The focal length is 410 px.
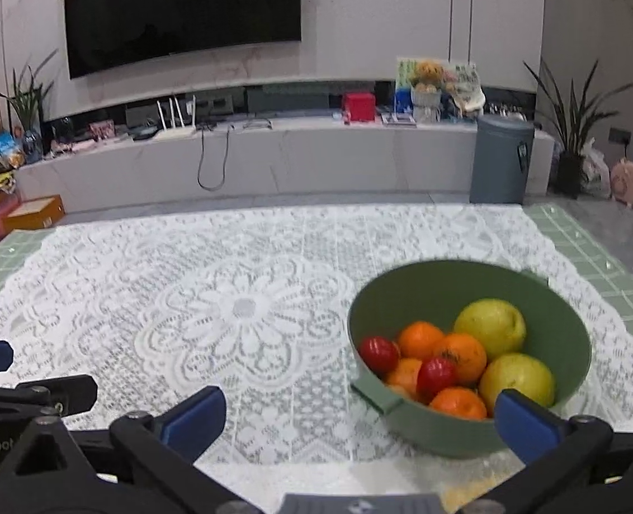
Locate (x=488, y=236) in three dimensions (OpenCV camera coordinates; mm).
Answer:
(262, -35, 607)

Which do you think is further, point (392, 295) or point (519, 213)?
point (519, 213)

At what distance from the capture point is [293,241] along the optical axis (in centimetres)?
61.5

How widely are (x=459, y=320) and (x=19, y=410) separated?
34.0 centimetres

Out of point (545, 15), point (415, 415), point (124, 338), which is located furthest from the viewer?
point (545, 15)

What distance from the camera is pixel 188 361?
1.318 feet

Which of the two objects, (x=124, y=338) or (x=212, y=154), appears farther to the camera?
(x=212, y=154)

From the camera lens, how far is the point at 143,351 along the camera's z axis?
1.373ft

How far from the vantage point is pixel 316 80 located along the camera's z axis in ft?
6.319

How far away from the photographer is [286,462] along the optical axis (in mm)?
296

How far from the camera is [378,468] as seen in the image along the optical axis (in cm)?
28.6

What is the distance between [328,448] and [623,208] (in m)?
2.215

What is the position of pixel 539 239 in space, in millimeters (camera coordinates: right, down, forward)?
(348, -33, 594)

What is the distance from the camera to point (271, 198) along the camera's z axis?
6.241 ft

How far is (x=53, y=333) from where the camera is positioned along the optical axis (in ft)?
1.468

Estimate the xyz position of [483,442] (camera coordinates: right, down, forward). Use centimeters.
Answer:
(11.0, 12.3, 24.4)

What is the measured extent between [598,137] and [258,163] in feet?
6.170

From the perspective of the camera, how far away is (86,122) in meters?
2.061

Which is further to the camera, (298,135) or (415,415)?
(298,135)

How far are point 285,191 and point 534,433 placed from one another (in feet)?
6.115

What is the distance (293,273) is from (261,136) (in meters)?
1.398

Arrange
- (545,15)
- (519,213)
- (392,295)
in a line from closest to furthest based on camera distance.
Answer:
(392,295)
(519,213)
(545,15)

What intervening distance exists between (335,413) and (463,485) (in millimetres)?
123
